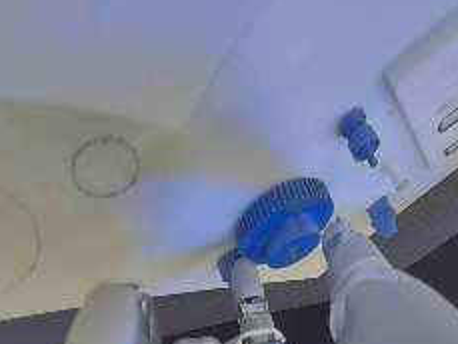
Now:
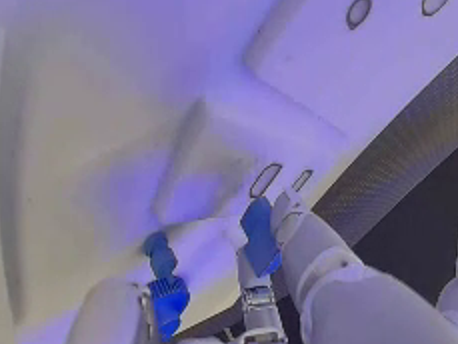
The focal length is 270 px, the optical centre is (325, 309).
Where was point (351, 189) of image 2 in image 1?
[453, 191]
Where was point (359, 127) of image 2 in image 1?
out of view
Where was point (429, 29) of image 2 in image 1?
out of view
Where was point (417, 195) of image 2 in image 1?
out of view
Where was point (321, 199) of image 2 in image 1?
[437, 188]
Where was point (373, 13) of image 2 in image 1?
out of view
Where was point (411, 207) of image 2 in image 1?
out of view
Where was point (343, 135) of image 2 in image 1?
out of view
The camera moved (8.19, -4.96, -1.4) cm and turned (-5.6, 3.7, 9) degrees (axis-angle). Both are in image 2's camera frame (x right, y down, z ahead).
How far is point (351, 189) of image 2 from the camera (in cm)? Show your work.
Same point in image 1: (453, 191)
Lens distortion: too large to triangulate
Depth by eye ~ 29.5 cm
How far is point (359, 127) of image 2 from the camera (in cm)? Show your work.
Same point in image 1: out of view, so can't triangulate
Depth by eye ~ 16.7 cm
